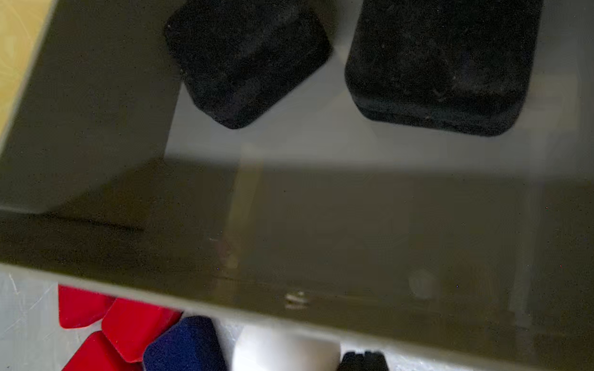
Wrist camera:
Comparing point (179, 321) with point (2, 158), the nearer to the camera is point (2, 158).
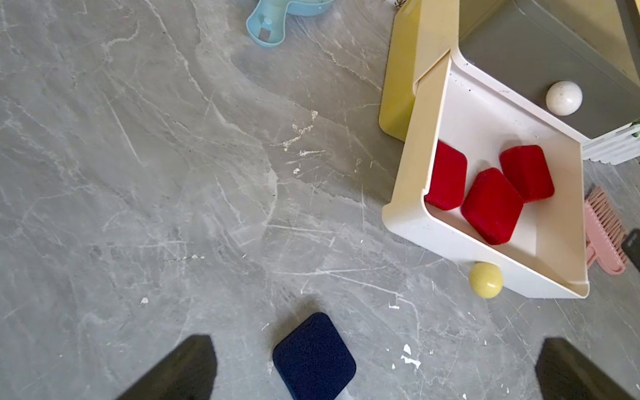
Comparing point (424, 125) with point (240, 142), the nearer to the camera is point (424, 125).
